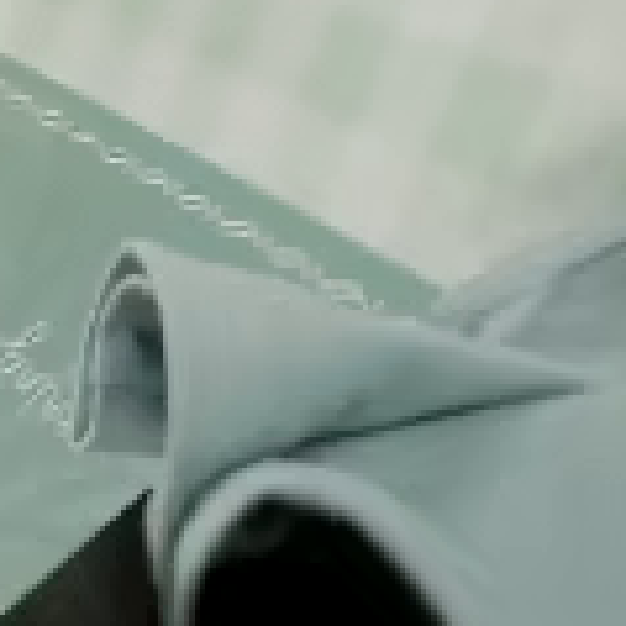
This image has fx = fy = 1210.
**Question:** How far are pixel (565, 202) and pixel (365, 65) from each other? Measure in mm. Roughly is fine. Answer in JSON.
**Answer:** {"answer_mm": 108}

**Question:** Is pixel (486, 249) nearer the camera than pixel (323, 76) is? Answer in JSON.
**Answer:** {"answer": true}

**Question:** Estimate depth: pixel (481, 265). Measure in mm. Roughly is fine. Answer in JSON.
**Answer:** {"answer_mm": 415}

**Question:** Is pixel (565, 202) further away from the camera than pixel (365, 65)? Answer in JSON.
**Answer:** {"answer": false}

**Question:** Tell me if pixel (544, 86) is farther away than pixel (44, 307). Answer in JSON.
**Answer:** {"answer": false}

